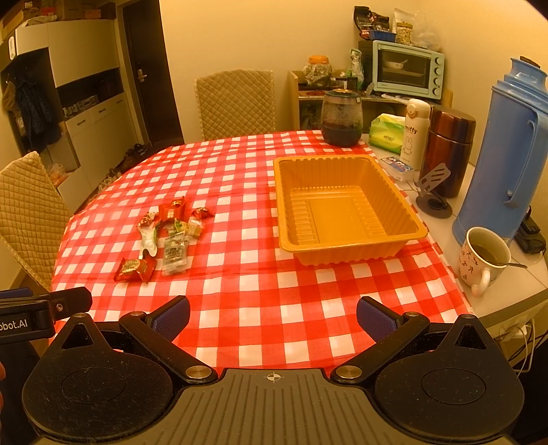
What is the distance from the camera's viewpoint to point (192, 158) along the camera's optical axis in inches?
28.27

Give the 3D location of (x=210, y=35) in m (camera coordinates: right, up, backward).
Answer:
(-0.361, 1.200, -1.142)

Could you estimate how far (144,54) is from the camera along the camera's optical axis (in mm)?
2299

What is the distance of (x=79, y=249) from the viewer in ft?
1.500

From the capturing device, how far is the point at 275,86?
1.361m

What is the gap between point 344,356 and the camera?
0.881 ft

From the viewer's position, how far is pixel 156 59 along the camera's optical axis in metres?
2.363

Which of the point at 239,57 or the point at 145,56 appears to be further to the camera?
the point at 145,56

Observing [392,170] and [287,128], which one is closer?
[392,170]

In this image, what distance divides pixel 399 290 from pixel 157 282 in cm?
36.5

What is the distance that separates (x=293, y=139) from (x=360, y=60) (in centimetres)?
87.2

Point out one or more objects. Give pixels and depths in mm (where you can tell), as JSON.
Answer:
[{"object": "dark glass jar", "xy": [341, 118]}, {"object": "empty orange tray", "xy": [342, 208], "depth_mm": 478}, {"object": "blue thermos", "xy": [506, 150]}, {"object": "brown flask", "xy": [449, 150], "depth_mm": 424}, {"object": "white bottle", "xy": [414, 131], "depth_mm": 521}, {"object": "mug", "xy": [483, 259]}]

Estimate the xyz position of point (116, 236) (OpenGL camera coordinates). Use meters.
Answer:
(-0.331, 0.002, -0.477)

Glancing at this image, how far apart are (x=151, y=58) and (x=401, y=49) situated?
2867 mm

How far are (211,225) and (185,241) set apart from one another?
0.219ft

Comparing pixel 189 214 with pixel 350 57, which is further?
pixel 350 57

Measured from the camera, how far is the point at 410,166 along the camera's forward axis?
53.8cm

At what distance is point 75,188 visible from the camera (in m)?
1.837
